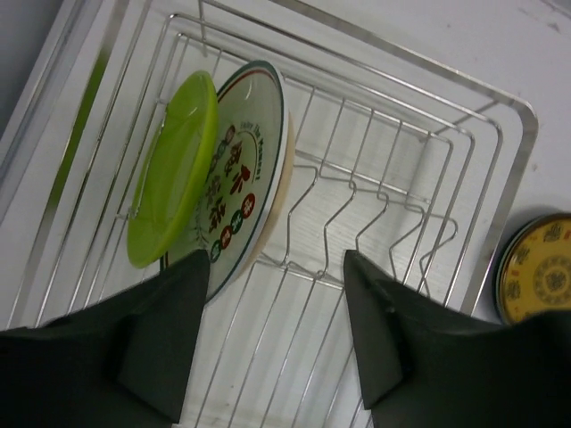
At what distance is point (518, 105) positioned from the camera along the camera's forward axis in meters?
0.27

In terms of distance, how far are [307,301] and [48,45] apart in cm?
34.2

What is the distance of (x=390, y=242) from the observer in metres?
0.36

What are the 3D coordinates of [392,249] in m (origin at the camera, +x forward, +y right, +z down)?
(0.364, 0.112, 0.039)

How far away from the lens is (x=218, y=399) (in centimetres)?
34.6

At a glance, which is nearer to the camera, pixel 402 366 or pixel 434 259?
pixel 402 366

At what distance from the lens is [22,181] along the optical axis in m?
0.32

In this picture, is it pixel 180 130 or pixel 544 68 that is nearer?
pixel 180 130

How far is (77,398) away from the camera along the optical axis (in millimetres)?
63

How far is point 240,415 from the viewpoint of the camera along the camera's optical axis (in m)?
0.35

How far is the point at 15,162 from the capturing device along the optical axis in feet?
1.05

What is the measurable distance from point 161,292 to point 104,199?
264 millimetres

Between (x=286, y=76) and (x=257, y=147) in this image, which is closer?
(x=257, y=147)

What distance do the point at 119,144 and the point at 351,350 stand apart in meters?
0.31

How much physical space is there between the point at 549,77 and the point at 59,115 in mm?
502

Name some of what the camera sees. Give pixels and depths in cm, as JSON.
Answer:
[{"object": "lime green plate", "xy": [174, 169], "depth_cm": 23.1}, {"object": "white plate", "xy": [248, 179], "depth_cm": 21.3}]

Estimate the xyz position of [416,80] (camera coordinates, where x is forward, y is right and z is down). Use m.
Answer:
(0.360, 0.136, -0.135)

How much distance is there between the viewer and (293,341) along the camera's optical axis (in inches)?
13.91
